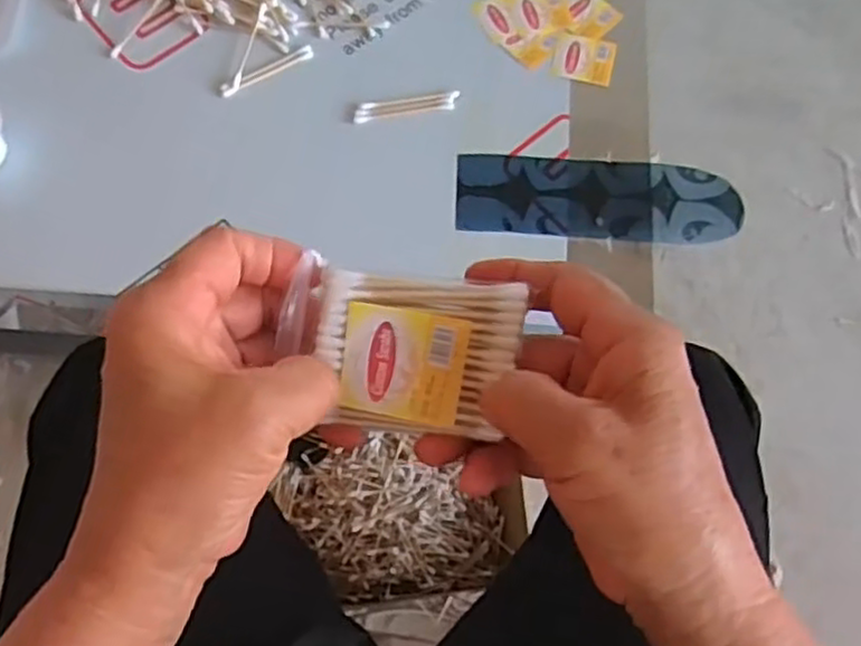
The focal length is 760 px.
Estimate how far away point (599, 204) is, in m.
0.520
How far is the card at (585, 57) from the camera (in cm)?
55.9
